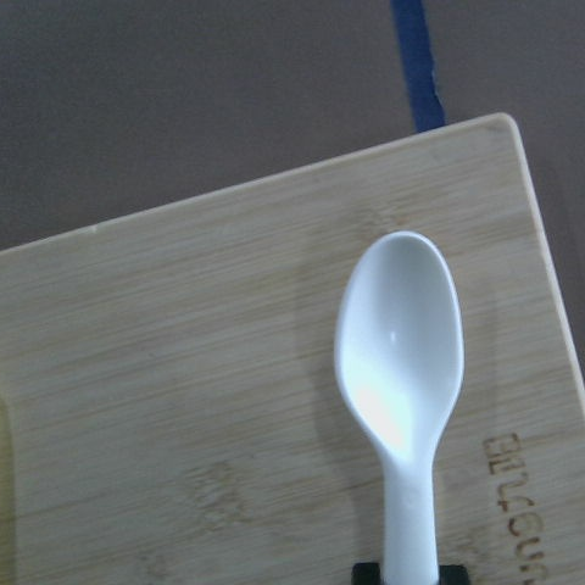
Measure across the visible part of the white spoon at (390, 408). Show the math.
Physical span ≈ 2.6 cm
Edge pixels: (349, 408), (452, 408)
Span in the image = 452 − 349 = 103 px
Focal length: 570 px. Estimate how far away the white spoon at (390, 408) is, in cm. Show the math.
Depth = focal length × physical span / span in the image = 570 × 2.6 / 103 = 14.4 cm
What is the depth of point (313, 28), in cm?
17.0
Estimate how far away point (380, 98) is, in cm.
17.0
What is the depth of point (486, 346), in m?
0.158
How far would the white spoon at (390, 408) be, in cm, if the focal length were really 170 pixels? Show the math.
Depth = focal length × physical span / span in the image = 170 × 2.6 / 103 = 4.3 cm
